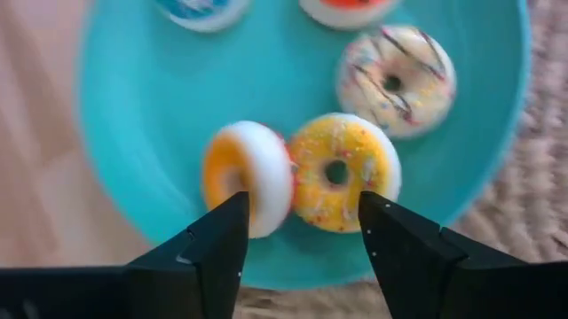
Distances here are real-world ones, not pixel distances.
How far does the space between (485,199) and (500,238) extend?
1.8cm

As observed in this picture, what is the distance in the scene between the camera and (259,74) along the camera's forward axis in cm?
14.9

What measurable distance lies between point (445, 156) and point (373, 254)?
6.4cm

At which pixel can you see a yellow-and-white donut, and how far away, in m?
[247,180], 0.117 m

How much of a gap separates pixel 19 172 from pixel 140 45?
12.4 centimetres

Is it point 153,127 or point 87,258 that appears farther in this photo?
point 87,258

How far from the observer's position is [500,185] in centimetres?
13.0

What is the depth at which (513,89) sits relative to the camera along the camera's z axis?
4.77 inches

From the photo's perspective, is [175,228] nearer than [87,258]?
Yes

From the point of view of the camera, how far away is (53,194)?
0.590 feet

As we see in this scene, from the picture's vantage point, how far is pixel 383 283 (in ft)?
0.30

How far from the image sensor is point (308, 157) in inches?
4.72

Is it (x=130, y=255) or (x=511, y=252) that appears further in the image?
(x=130, y=255)

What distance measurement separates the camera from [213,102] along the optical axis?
0.500 feet

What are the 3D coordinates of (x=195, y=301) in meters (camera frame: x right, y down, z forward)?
(-0.017, 0.028, 0.055)

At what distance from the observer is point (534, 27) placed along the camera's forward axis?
0.13m

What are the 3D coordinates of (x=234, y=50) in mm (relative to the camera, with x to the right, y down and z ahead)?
(-25, -57, 151)

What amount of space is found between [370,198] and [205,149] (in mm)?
89

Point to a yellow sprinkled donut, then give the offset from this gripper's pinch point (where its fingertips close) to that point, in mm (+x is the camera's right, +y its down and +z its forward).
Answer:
[342, 173], offset (15, -12, 14)
